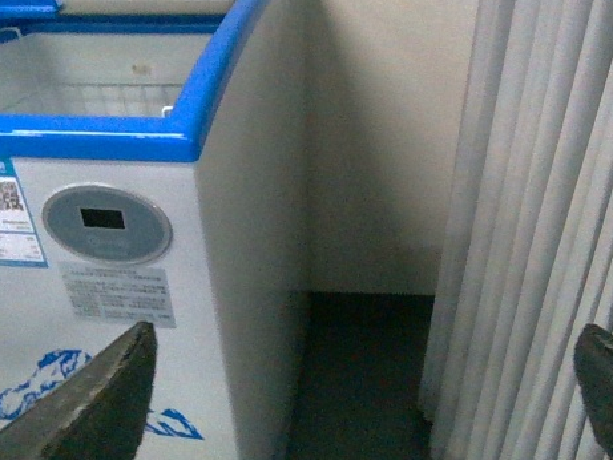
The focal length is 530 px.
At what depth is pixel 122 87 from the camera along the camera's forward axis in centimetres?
100.5

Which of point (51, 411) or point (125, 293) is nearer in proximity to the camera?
point (51, 411)

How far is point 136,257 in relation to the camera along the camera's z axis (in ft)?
1.557

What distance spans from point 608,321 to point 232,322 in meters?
0.364

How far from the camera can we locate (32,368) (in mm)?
569

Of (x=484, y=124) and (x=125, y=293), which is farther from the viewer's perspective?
(x=484, y=124)

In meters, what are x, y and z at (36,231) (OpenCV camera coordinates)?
(-0.241, 0.002, 0.476)

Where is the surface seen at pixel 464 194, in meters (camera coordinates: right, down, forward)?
(0.227, -0.051, 0.753)

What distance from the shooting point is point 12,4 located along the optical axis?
635 millimetres

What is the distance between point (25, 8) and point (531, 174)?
2.043 ft

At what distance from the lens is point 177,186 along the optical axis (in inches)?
17.01

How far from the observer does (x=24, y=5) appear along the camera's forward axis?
63.2cm

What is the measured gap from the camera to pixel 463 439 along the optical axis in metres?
0.889

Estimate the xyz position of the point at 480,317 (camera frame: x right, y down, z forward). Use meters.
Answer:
(0.252, 0.126, 0.759)

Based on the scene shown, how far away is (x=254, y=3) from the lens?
1.989 ft

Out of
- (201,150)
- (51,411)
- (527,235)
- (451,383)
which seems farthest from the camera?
(451,383)

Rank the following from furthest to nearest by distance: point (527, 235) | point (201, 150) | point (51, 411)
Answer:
1. point (527, 235)
2. point (201, 150)
3. point (51, 411)

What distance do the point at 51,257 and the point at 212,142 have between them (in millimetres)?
186

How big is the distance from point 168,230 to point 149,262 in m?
0.042

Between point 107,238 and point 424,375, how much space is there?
2.428ft

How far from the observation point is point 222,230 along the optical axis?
0.499 m

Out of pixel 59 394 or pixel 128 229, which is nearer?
pixel 59 394
